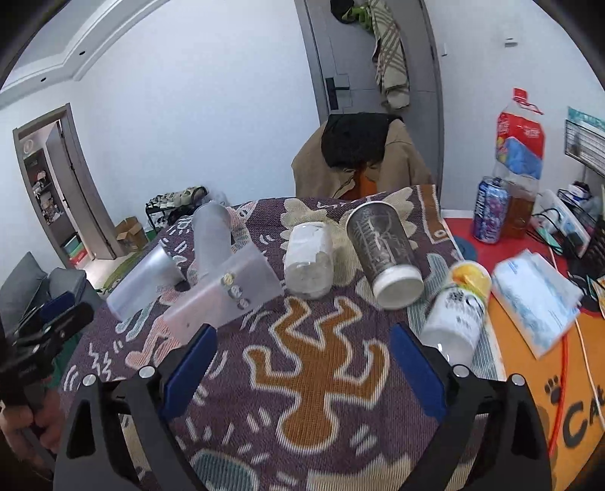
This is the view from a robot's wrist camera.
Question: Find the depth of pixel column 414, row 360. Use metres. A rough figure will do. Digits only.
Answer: 0.08

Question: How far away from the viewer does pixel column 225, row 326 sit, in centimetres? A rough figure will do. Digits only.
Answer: 30

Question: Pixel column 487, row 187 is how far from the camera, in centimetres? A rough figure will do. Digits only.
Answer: 28

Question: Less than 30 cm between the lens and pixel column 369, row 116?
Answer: no

